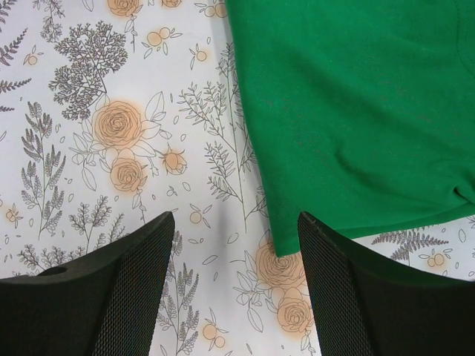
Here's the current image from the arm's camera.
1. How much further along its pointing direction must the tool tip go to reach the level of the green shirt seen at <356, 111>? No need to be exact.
In the gripper's forward direction, the gap from the tips to the green shirt seen at <356, 111> measures 0.10 m.
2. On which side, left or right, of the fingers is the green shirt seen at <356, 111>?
To bring the tool in line with the green shirt seen at <356, 111>, nudge it right.
